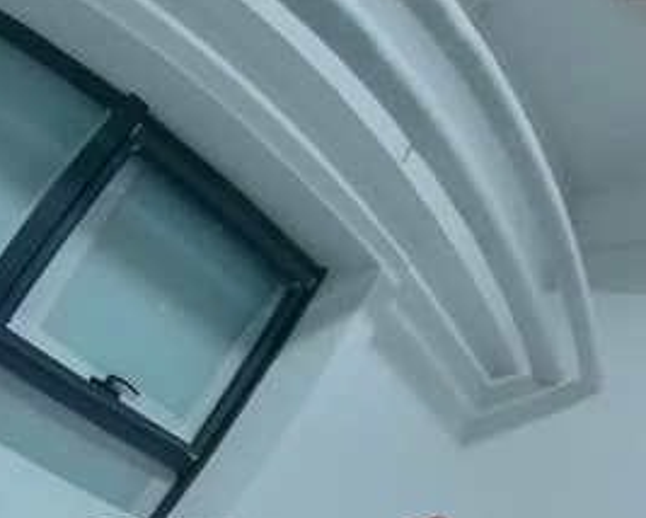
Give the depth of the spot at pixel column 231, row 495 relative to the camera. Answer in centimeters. The picture puts the spot at pixel column 231, row 495 at a depth of 91.5 centimeters.
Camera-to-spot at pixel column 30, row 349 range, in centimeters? The distance between the lens and the spot at pixel column 30, row 349 is 77.8 centimeters.
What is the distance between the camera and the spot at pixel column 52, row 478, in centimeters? The distance between the lens and the spot at pixel column 52, row 478 is 54.4 centimeters.
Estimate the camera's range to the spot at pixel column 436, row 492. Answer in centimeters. The picture puts the spot at pixel column 436, row 492 at a depth of 158.4 centimeters.
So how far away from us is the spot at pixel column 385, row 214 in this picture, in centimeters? In this image, the depth of the spot at pixel column 385, row 214 is roughly 137.5 centimeters.
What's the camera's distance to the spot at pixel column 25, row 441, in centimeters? The picture puts the spot at pixel column 25, row 441 at a depth of 76.3 centimeters.
